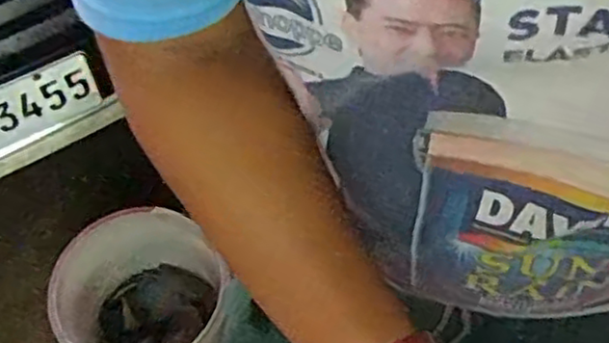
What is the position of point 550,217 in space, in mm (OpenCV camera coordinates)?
(119, 23, 338)

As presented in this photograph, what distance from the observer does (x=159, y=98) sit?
1.174 ft

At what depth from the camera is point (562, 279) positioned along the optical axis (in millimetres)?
389

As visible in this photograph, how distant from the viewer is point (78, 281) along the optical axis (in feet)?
3.884

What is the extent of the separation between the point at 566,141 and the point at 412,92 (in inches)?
2.77

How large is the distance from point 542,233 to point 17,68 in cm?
98.9

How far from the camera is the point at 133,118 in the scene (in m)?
0.352

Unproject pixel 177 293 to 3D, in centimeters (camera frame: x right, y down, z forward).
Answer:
(-25.5, 24.5, 135.4)

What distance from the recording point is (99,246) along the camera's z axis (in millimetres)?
1214

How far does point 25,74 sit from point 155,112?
87.5 centimetres

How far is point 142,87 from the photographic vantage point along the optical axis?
0.352m

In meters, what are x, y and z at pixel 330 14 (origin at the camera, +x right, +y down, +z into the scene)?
(0.010, -0.061, 0.278)

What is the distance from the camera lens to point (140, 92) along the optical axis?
35.2 cm

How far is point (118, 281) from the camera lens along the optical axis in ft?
4.178

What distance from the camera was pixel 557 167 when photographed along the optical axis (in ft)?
1.053

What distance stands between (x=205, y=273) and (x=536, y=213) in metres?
1.127
